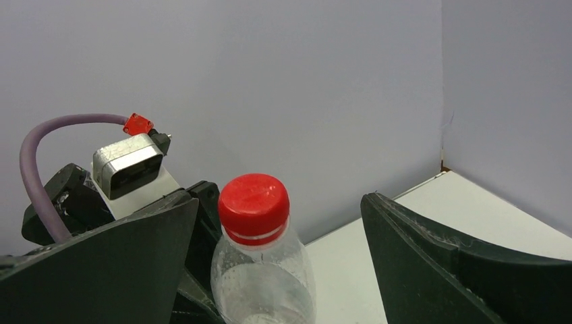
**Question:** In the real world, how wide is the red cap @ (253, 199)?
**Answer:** 0.031 metres

